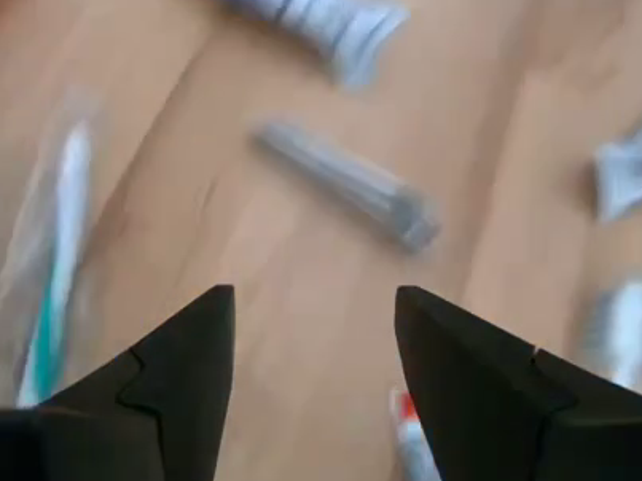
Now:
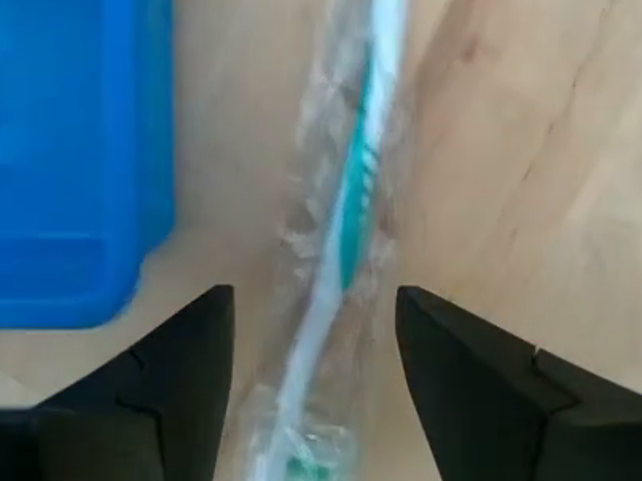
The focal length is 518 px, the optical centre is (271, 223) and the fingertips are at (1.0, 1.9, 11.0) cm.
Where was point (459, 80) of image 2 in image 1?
[116, 246]
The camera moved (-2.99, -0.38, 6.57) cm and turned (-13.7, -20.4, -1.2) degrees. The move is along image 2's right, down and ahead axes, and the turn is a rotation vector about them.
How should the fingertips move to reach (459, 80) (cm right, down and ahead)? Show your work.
In image 1: (116, 246)
Lens distortion: small
Corrected for the turn = (116, 246) rotated by (13.7, 20.4, 1.2) degrees = (306, 120)
Shift in x = 306 − 459 = -153 px
Pixels from centre = 306 − 271 = 35 px
Depth = (focal length × move right − pixels from centre × move ahead) / shift = (518 × (-2.99) − 35 × 6.57) / (-153) = (-1548.82 − 229.95) / (-153) = -1778.77 / (-153) = 11.6 cm
Right of the camera = (x − centre x) × depth / focal length = (459 − 271) × 11.6 / 518 = 4.2 cm
Down from the camera = (y − centre y) × depth / focal length = (80 − 223) × 11.6 / 518 = -3.2 cm
From the fingertips = (right, down, depth) − fingertips = (4.2, -3.2, 11.6) − (1.0, 1.9, 11.0) = (3.2, -5.1, 0.6) cm
Between the fingers? no
